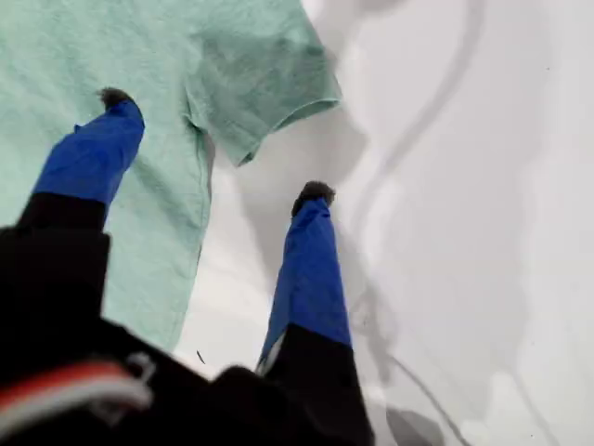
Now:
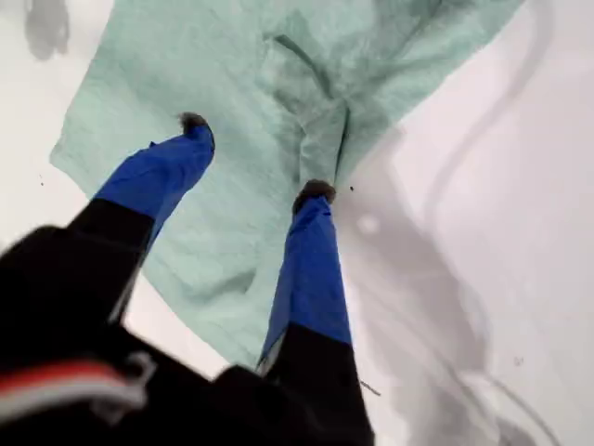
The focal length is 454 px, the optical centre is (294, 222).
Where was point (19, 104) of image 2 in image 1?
out of view
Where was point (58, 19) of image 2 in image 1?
out of view
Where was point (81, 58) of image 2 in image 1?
out of view
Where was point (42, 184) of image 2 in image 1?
out of view
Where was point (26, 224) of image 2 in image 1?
out of view
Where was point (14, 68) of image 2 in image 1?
out of view
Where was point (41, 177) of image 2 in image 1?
out of view
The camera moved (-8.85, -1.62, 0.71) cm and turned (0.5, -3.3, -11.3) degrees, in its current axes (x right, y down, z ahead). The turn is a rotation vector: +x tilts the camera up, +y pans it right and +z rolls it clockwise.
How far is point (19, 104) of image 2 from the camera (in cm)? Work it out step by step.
Same point in image 1: out of view, so can't triangulate
Depth ≈ 39.6 cm
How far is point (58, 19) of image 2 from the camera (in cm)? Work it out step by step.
Same point in image 1: out of view, so can't triangulate
Depth ≈ 35.0 cm
